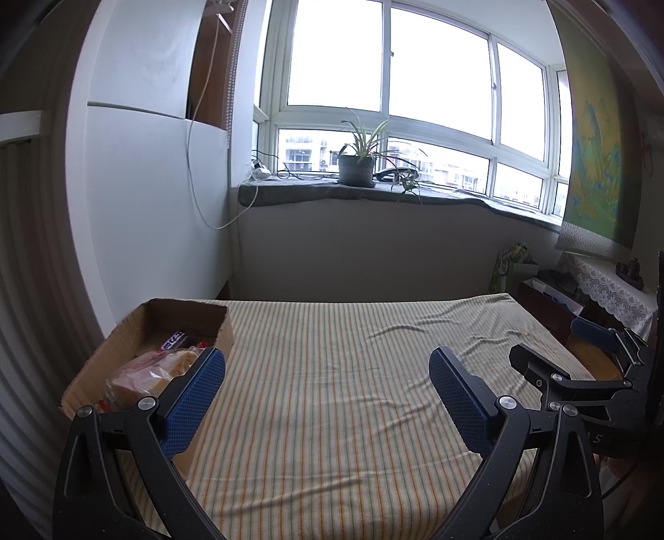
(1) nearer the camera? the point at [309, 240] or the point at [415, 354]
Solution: the point at [415, 354]
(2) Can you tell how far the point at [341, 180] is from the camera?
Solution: 90.7 centimeters
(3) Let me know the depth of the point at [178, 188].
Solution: 46.7 centimeters
